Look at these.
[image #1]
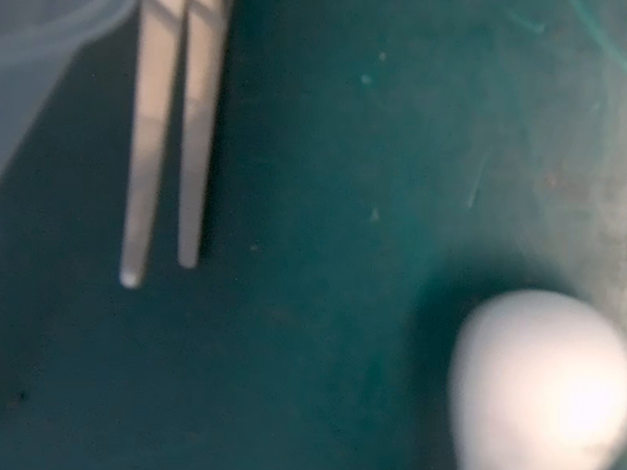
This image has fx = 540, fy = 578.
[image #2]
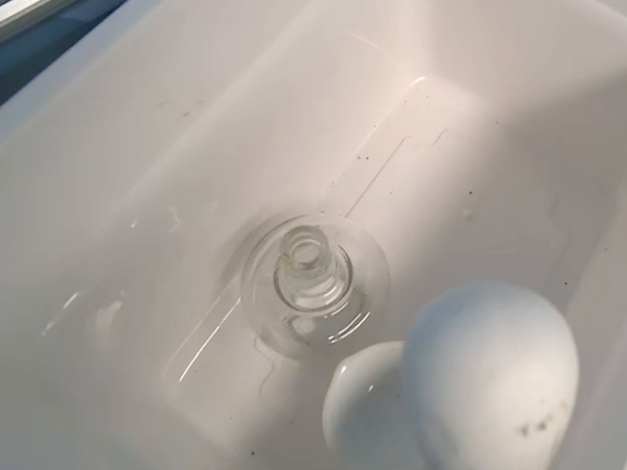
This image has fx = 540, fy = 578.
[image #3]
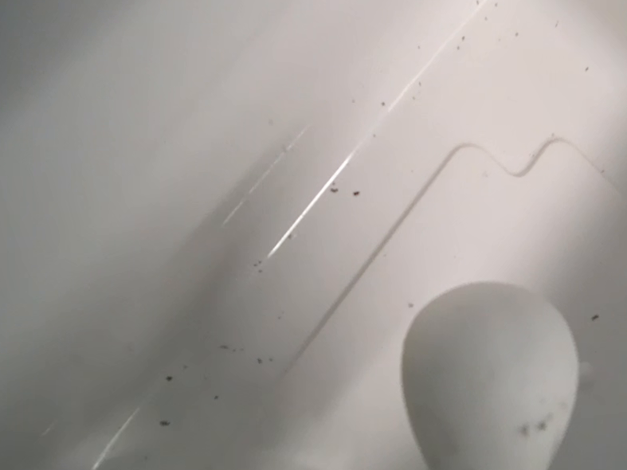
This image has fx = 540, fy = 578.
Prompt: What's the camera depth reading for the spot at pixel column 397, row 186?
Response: 146 mm

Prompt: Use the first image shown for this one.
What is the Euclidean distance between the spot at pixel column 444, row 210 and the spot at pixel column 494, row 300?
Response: 15 mm

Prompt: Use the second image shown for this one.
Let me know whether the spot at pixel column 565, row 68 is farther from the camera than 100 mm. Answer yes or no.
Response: yes

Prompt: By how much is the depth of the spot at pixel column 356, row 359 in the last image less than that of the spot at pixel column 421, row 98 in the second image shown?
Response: 238 mm

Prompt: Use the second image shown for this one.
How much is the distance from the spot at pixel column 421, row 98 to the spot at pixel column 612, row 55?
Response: 143 mm

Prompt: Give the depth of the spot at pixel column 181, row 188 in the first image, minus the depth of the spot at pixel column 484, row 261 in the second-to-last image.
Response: -246 mm

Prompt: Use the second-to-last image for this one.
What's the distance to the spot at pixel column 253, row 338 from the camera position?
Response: 339 mm

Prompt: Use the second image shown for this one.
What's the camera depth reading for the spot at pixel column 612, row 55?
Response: 269 mm

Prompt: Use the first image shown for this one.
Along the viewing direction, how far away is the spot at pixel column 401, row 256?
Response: 82 mm

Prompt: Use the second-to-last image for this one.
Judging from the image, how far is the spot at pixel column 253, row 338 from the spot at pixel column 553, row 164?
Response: 223 mm

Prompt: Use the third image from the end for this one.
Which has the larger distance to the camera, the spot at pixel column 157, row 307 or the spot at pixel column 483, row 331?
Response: the spot at pixel column 157, row 307

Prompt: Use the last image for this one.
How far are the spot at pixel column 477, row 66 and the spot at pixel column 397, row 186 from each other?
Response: 41 mm

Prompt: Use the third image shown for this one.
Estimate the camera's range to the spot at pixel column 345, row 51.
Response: 147 mm

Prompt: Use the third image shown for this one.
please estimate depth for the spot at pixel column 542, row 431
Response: 71 mm

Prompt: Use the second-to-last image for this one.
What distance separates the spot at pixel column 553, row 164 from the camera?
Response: 350 mm

